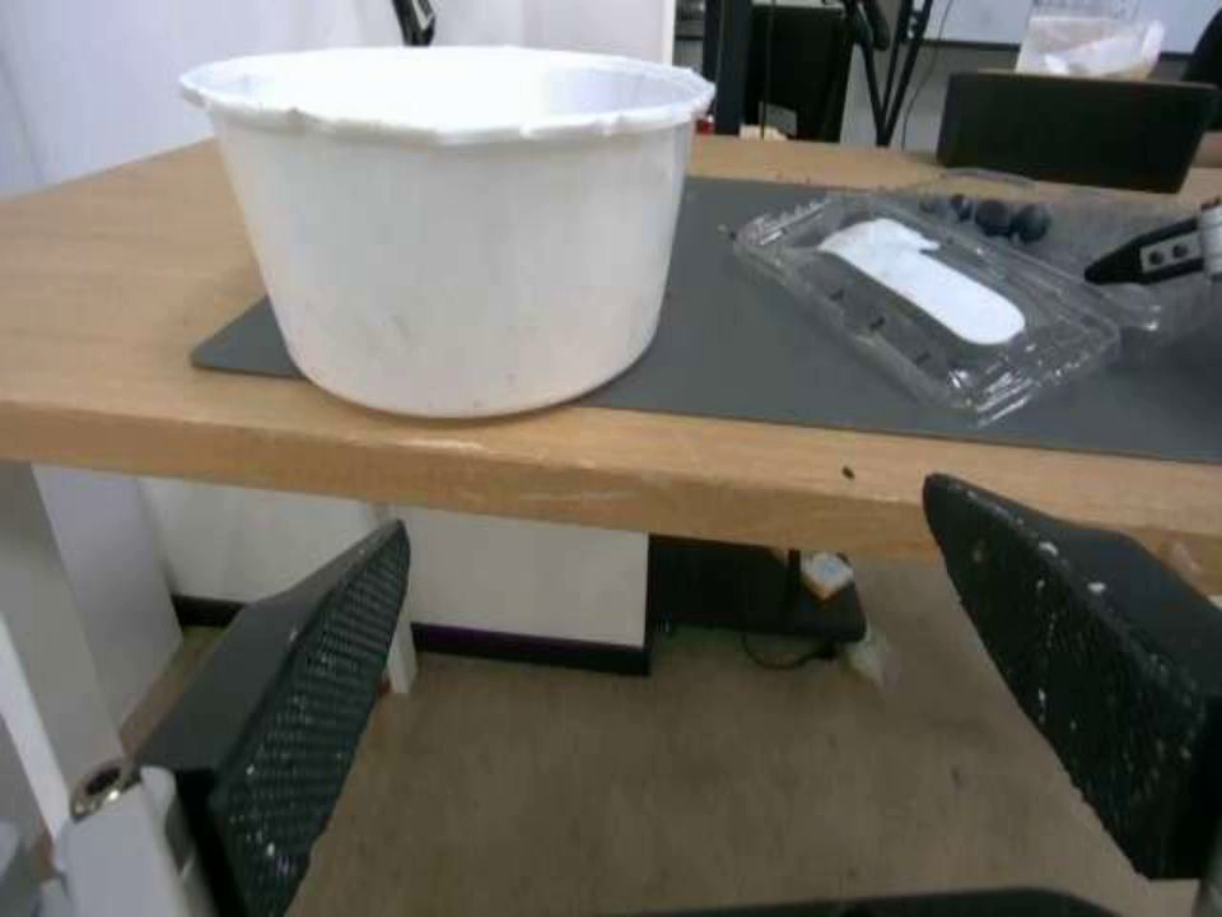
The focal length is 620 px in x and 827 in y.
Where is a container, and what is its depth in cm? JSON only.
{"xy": [460, 212], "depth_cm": 20.0}
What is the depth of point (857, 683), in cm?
118.2
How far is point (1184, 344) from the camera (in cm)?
34.4
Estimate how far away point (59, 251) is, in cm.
38.4
